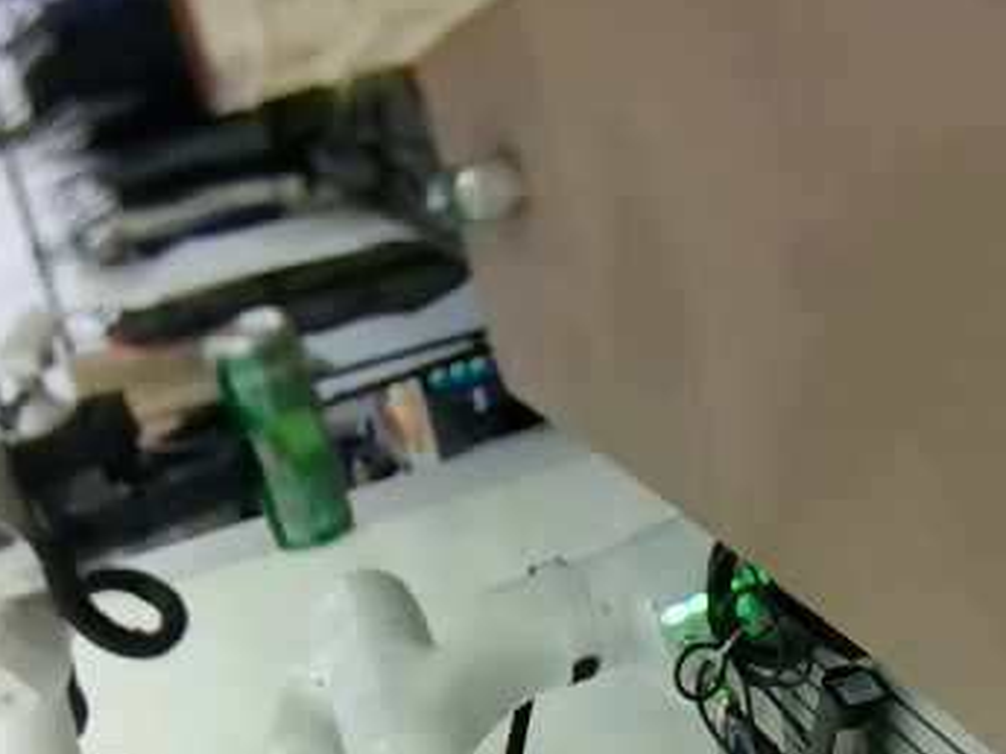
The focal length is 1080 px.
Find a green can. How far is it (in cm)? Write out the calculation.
Pixel: (270, 395)
Edge pixels: (243, 316), (319, 543)
Apparent size = √((319 − 243)² + (543 − 316)²) = 239 px
Actual size ≈ 13.4 cm
Depth = focal length × actual size / apparent size = 1080 × 13.4 / 239 = 60.6 cm
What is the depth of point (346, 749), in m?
0.858
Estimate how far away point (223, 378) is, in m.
0.591
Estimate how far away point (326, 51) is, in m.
0.712
